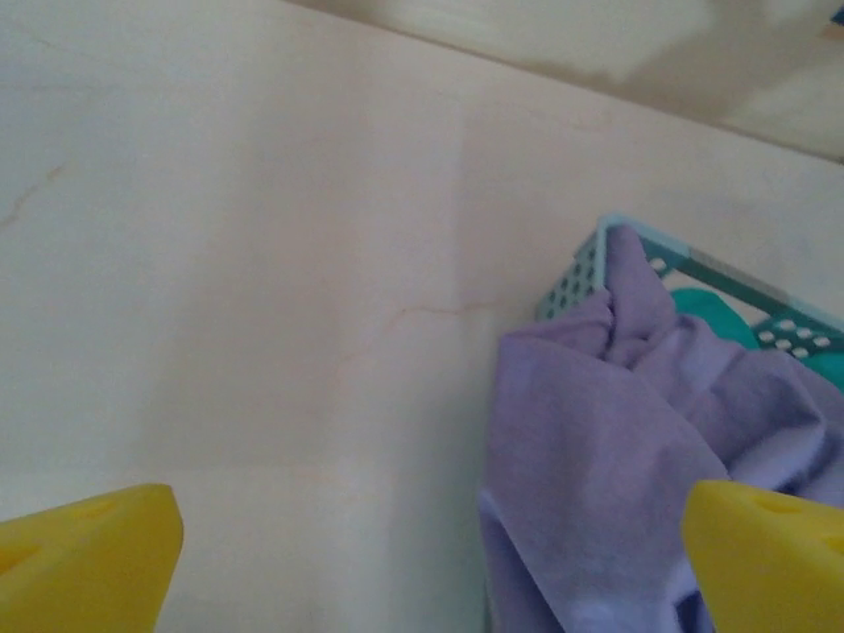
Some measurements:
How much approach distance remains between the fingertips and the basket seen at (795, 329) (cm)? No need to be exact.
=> 24 cm
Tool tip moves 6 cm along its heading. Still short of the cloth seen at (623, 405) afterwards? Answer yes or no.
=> Yes
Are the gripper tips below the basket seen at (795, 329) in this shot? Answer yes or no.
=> Yes
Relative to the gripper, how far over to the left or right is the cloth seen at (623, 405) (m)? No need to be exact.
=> Right by 0.08 m
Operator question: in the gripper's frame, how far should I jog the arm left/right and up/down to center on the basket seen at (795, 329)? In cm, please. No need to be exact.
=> Right by 25 cm / down by 9 cm
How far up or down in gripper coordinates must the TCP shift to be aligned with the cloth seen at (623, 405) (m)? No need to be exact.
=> Down by 0.05 m
